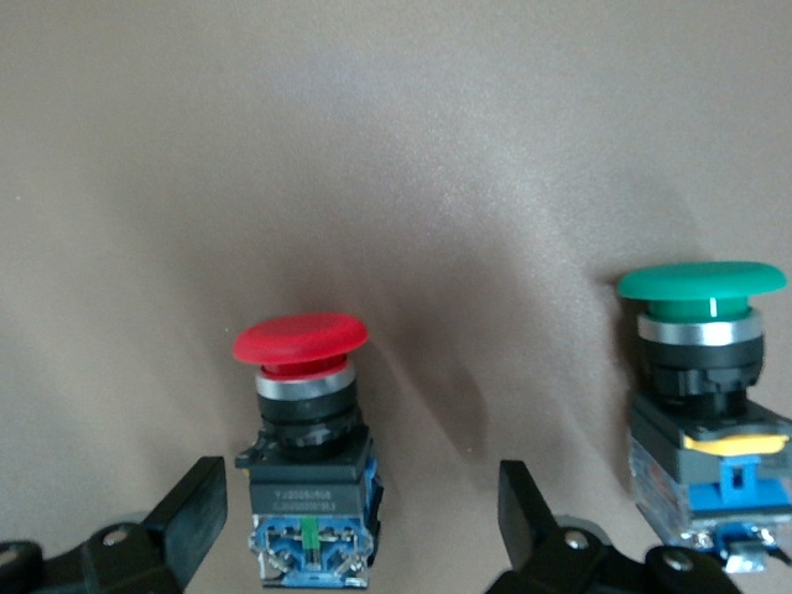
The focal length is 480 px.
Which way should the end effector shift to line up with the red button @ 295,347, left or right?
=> left
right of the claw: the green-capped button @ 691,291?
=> Yes
